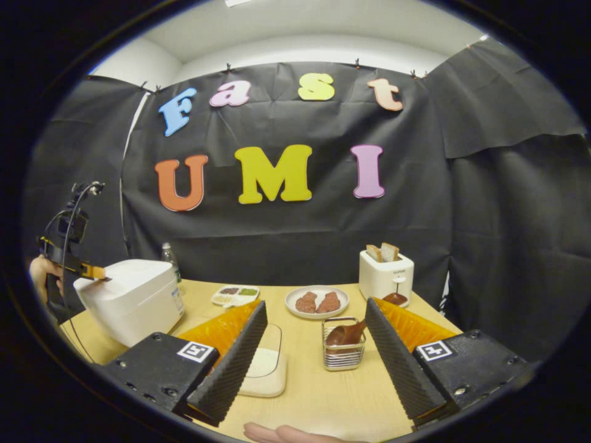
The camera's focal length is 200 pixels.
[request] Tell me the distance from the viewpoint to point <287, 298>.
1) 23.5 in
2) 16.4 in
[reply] 1)
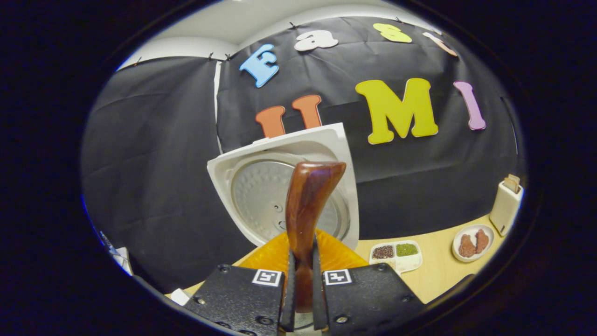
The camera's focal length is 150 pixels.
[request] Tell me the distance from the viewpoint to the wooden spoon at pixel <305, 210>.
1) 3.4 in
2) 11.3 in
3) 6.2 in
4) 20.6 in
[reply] 1)
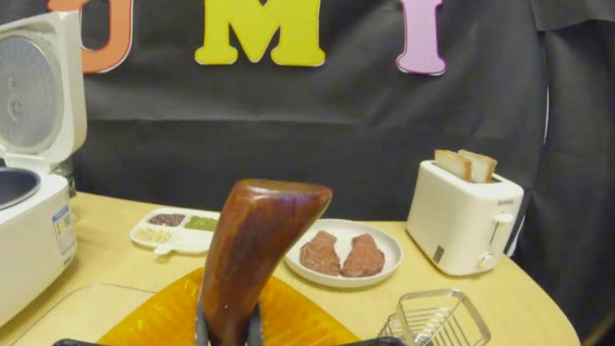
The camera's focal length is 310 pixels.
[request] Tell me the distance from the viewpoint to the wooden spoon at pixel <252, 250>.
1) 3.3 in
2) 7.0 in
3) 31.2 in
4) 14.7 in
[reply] 1)
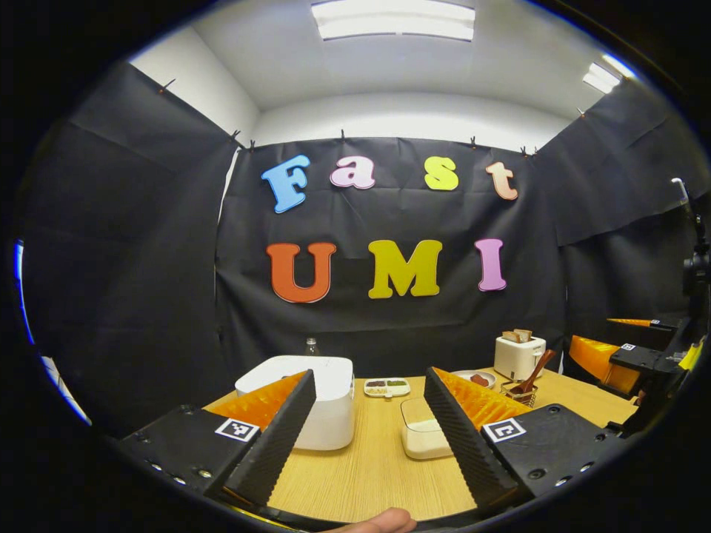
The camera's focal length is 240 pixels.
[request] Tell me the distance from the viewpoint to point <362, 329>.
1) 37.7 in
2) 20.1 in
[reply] 1)
